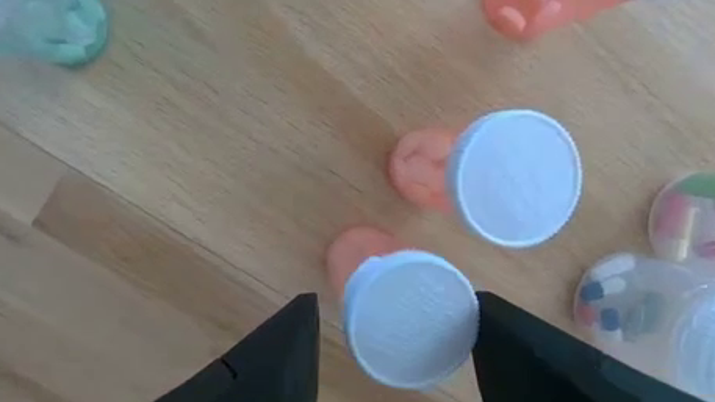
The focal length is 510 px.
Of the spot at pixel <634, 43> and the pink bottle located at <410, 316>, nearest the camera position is the pink bottle located at <410, 316>.
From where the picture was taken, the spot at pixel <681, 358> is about 0.131 meters away.
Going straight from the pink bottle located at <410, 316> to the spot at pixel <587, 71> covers 0.116 meters.
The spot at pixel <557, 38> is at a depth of 0.163 meters.
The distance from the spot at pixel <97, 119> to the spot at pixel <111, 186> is 0.019 meters.
